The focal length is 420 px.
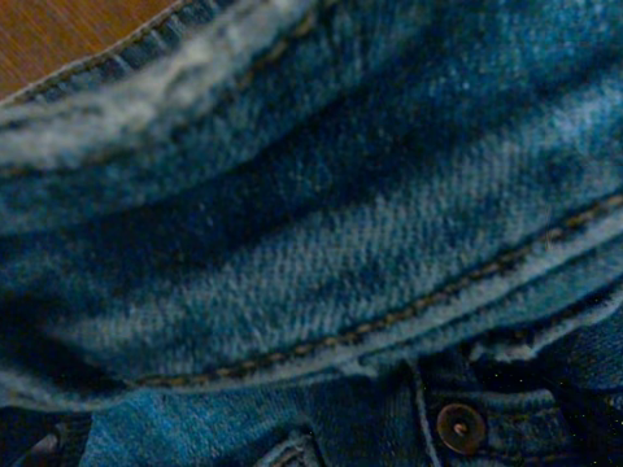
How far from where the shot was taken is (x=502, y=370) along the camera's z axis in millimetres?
80

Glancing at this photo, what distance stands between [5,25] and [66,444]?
120 millimetres

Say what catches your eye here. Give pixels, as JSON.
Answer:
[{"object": "metal button", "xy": [461, 424]}]

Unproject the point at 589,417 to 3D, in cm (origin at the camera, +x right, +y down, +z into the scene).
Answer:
(4.5, 3.0, 6.9)

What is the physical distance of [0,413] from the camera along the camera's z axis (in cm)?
6.8

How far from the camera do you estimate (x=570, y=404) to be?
0.074 m

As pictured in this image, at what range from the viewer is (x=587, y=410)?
7.0 centimetres

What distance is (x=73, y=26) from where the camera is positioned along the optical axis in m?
0.122

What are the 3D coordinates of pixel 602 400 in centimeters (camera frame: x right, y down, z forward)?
(5.3, 3.1, 7.8)

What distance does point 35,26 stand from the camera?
122mm

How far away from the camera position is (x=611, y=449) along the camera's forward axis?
64mm

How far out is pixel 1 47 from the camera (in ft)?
0.399
